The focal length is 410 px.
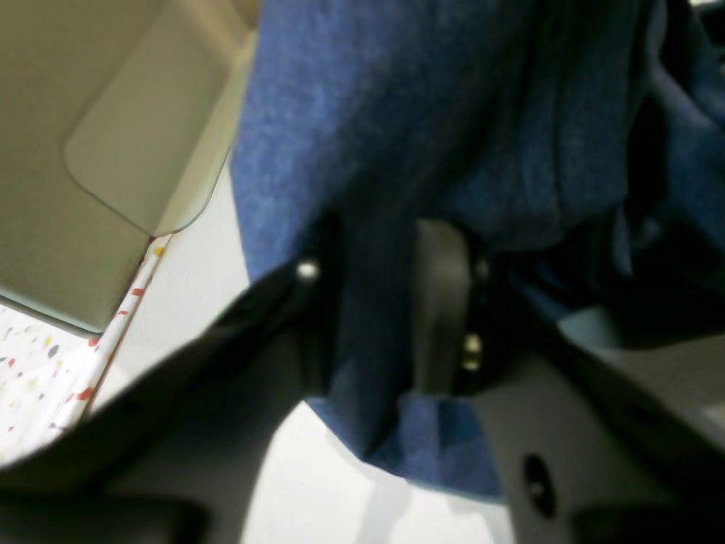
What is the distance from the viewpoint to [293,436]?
0.689 ft

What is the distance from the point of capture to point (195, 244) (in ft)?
1.269

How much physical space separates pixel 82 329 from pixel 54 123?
167mm

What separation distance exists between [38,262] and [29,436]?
5.19 inches

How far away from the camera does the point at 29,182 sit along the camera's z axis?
0.327 metres

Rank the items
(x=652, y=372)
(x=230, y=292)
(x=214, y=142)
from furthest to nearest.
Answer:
(x=214, y=142) > (x=230, y=292) > (x=652, y=372)

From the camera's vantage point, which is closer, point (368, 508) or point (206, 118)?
point (368, 508)

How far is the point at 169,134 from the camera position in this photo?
0.431 metres

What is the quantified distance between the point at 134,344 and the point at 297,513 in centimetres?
22.2

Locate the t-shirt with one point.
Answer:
(395,112)

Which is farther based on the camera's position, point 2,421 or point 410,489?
point 2,421

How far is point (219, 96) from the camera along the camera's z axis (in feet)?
1.596

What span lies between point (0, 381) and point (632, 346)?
1.724 ft

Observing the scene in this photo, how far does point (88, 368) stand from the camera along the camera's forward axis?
0.334 m

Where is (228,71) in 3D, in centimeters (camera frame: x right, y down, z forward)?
(-15.7, -23.7, 50.0)

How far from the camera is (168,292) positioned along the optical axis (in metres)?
0.359

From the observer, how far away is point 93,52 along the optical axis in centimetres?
37.7

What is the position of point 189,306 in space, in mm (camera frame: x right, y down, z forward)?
(-133, 27, 329)
